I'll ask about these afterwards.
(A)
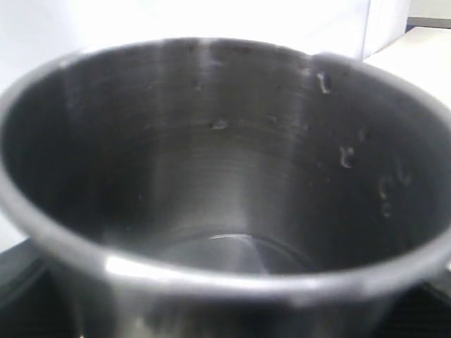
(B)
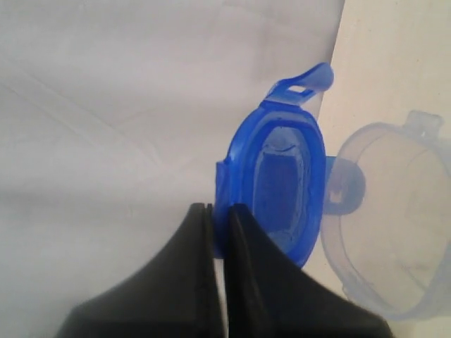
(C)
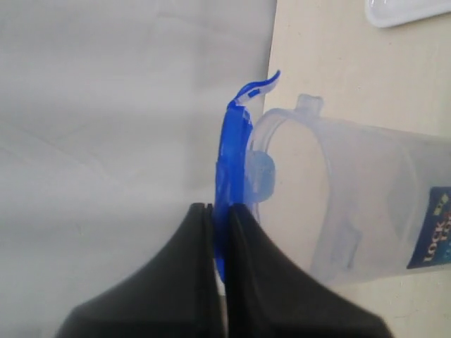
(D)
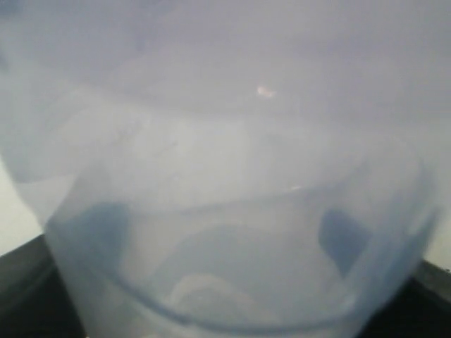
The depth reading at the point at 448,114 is 25.4cm.
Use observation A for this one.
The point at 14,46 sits 30.7cm from the camera.
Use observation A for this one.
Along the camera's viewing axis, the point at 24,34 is 30.9cm out.
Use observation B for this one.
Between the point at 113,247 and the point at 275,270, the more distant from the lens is the point at 113,247.
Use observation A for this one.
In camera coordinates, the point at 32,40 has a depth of 31.5cm.
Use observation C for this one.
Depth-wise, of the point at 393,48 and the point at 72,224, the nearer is the point at 393,48.
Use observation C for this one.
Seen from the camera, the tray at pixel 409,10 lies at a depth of 29.1cm.
